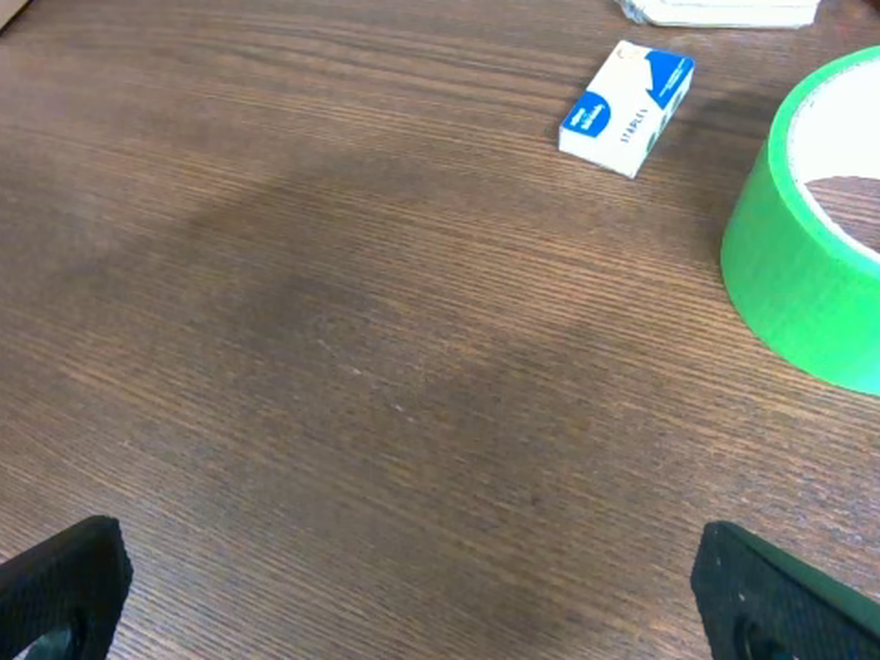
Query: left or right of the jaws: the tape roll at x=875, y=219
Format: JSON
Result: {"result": "right"}
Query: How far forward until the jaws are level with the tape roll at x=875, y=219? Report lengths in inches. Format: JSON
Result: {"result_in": 4.9}
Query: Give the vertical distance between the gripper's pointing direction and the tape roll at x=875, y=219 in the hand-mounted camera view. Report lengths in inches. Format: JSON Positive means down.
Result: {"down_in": -0.9}
